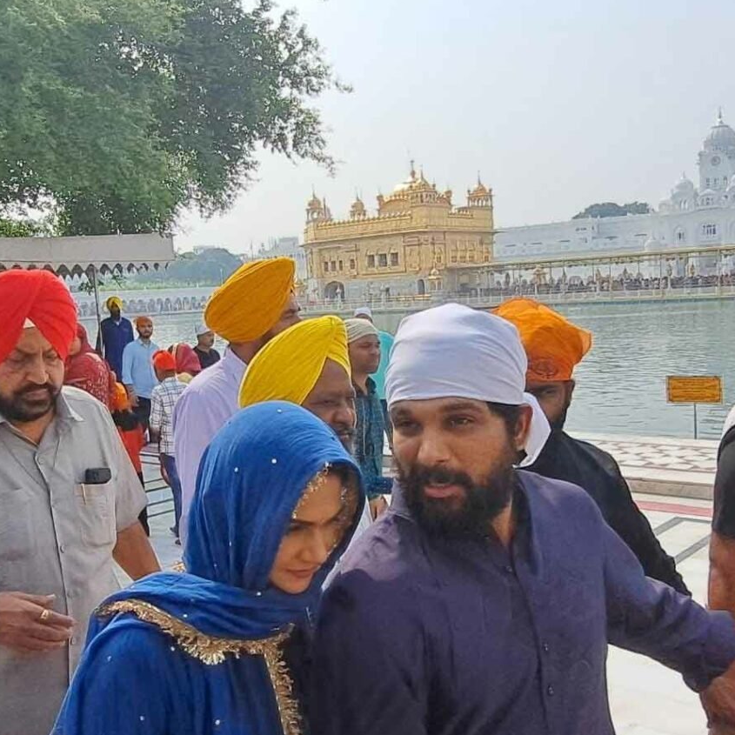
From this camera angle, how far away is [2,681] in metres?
1.88

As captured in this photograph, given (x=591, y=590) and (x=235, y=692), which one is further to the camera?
(x=591, y=590)

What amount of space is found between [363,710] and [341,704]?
1.2 inches

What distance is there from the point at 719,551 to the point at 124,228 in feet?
42.6

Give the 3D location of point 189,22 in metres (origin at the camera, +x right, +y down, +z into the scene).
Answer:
(-2.91, -5.63, 14.27)

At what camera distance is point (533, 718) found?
3.91 feet

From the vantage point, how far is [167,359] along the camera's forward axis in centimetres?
688

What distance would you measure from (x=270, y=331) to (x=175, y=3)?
11.3m

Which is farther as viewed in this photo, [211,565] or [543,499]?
[543,499]

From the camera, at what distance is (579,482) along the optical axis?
2177mm

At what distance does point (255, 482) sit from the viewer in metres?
1.13

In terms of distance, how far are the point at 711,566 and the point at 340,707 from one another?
1.22 meters

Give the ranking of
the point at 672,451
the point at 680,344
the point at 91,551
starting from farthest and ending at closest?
the point at 680,344
the point at 672,451
the point at 91,551

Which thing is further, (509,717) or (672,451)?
(672,451)

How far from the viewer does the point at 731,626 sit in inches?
59.5

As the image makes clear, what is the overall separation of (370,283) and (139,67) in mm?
37044

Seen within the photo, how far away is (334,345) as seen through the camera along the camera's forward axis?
79.4 inches

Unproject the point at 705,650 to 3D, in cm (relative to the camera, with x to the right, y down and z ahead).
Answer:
(57, 47, 148)

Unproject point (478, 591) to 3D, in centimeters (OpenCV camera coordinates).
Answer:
(15, 31, 120)

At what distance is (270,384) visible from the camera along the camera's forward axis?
186 cm

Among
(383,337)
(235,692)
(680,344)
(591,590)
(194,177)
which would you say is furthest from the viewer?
(680,344)

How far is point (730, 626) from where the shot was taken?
1.51 meters

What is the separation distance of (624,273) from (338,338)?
4604 cm
